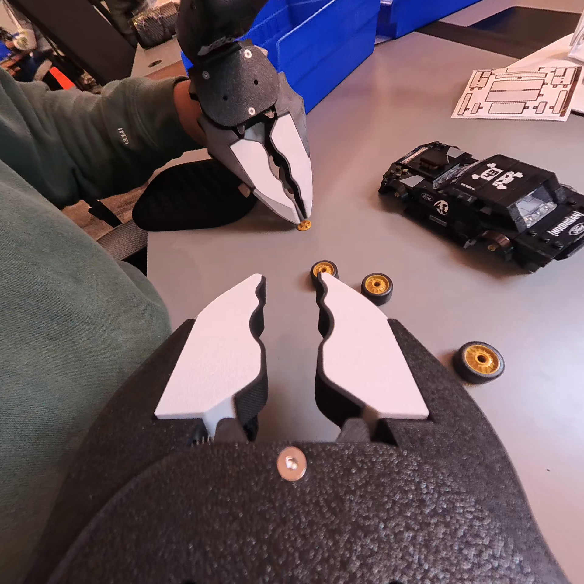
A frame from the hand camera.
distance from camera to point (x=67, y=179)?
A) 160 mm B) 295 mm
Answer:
B
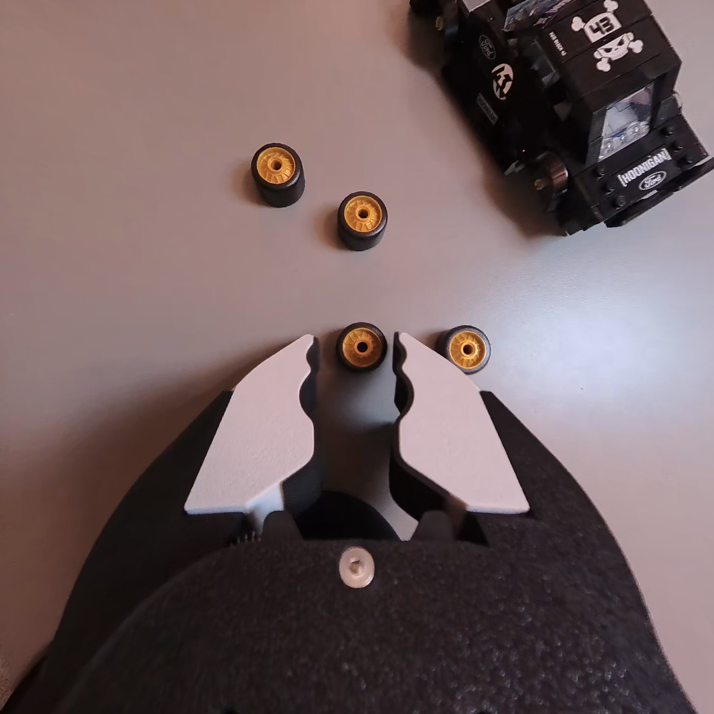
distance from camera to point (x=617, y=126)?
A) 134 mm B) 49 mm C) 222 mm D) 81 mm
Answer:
A
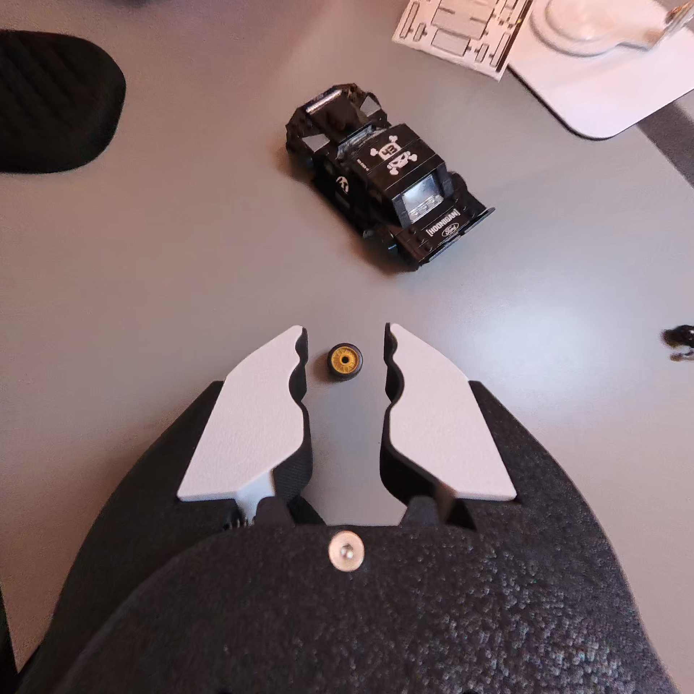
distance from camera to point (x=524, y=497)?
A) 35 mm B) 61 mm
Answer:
B
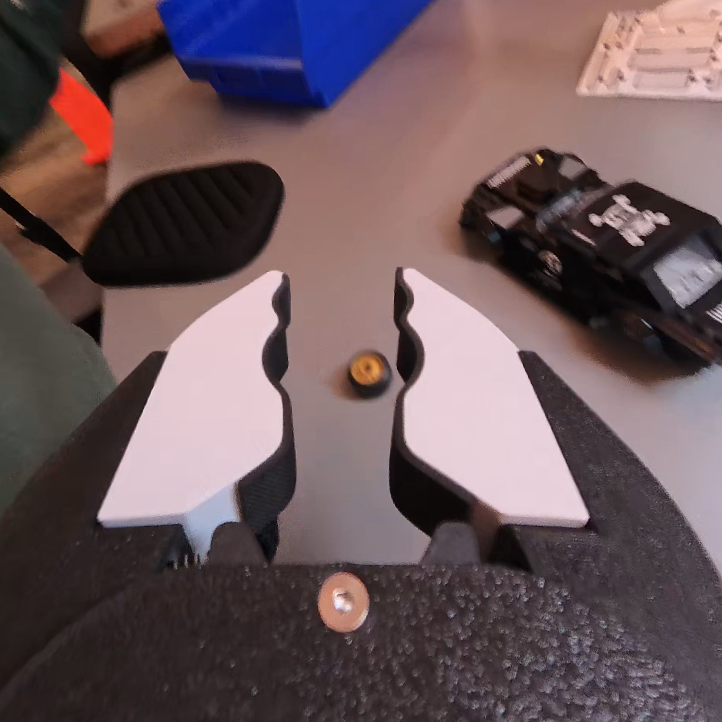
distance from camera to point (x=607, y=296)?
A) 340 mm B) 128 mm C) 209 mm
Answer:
C
